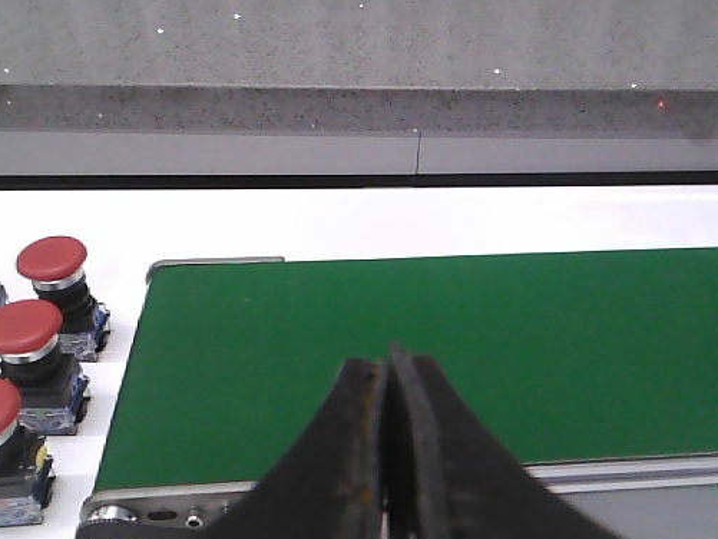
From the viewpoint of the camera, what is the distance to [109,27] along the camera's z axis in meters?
0.64

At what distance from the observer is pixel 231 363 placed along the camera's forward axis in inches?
14.22

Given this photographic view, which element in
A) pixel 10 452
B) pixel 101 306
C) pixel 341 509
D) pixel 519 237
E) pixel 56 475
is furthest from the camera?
pixel 519 237

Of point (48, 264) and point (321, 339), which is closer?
point (321, 339)

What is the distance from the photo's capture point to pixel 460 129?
581mm

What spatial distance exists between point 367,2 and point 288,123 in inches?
8.42

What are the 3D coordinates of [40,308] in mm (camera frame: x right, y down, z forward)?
(-169, 21, 383)

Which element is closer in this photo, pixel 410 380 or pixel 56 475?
pixel 410 380

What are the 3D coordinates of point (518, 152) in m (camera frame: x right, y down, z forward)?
(0.138, -0.102, 0.604)

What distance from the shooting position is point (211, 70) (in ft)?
1.87

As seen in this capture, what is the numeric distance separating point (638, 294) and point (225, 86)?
34.2cm

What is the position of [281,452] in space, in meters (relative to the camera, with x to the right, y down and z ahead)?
(-0.034, 0.081, 0.319)

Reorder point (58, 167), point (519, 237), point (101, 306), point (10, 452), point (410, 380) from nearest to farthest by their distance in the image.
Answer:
point (410, 380) → point (10, 452) → point (101, 306) → point (519, 237) → point (58, 167)

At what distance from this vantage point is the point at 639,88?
556 mm

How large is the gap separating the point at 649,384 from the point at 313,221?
305 millimetres

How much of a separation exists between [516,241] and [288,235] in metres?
0.18

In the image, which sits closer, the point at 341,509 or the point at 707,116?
the point at 341,509

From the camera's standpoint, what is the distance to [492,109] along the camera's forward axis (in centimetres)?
56.6

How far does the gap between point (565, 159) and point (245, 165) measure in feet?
0.92

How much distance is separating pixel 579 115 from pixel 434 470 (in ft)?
1.78

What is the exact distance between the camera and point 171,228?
56.6 centimetres

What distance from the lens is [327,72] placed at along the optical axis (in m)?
0.57

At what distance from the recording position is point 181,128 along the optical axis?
1.895ft
